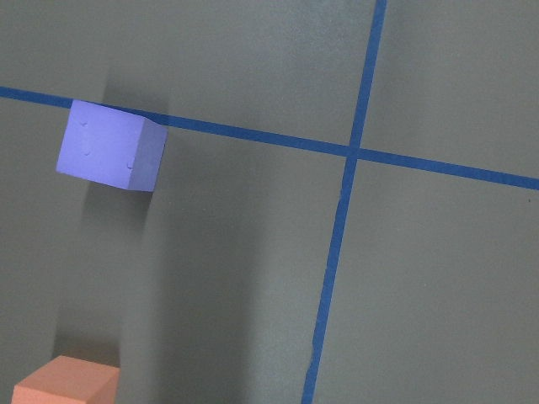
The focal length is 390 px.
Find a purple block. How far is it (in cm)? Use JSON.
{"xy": [113, 147], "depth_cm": 30.7}
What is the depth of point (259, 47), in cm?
36.1
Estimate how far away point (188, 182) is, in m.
0.364
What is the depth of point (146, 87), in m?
0.366
